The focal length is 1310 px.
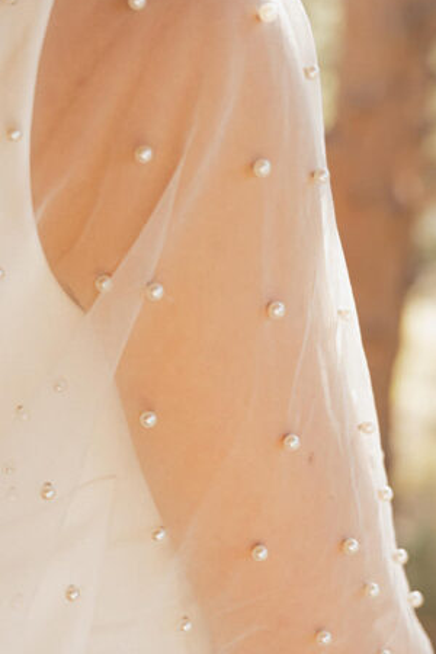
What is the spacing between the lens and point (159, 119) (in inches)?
26.6

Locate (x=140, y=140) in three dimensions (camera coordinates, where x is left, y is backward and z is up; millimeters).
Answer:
(40, -676, 96)

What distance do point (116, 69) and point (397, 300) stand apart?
3174mm

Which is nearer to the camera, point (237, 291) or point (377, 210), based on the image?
point (237, 291)

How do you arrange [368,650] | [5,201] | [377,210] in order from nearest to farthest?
[5,201] < [368,650] < [377,210]

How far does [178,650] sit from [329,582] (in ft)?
0.34

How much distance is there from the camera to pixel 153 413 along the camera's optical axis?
2.35ft

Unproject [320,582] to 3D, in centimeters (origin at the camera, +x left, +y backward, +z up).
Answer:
(-6, -77, -15)

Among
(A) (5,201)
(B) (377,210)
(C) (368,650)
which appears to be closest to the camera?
(A) (5,201)

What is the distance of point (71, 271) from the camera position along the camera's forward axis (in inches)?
27.6

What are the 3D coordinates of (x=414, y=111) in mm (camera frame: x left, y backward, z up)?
(-552, -3781, 606)

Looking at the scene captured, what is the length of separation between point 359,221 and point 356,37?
1.70 feet

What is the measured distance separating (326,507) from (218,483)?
0.07 meters

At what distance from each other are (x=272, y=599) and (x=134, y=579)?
0.28ft

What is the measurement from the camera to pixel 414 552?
5809mm

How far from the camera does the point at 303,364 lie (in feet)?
2.42

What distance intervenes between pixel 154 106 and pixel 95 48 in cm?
4

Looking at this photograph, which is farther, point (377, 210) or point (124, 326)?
point (377, 210)

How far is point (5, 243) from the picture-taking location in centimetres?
69

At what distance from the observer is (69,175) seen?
681 millimetres

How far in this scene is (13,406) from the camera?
0.74 metres

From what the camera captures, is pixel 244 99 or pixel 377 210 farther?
pixel 377 210

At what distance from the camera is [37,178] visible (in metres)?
0.68
